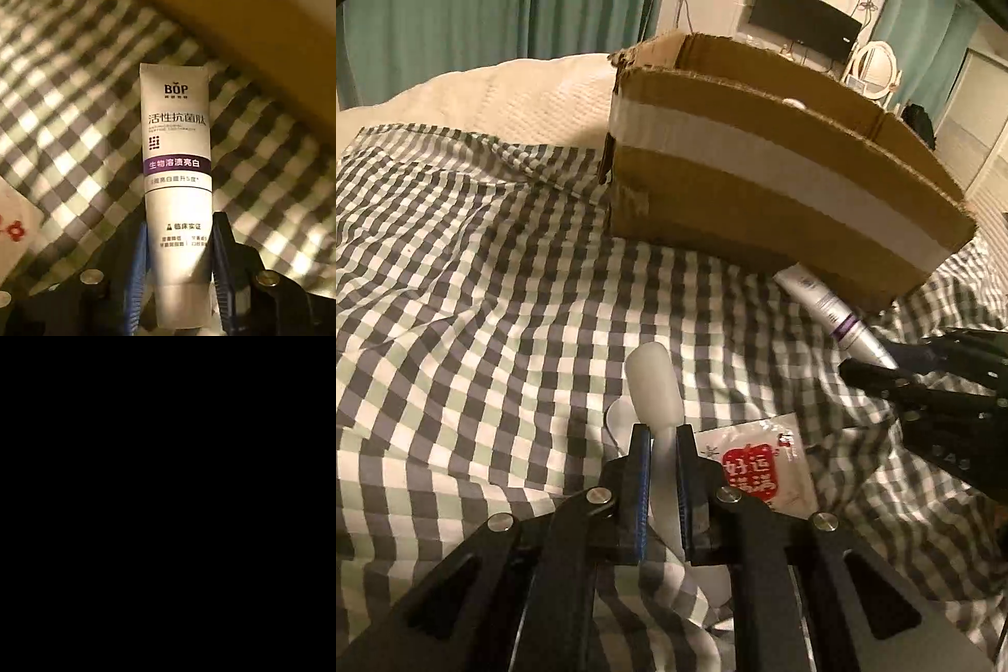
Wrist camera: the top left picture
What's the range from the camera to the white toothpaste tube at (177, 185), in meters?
0.112
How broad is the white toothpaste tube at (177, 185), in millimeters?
26
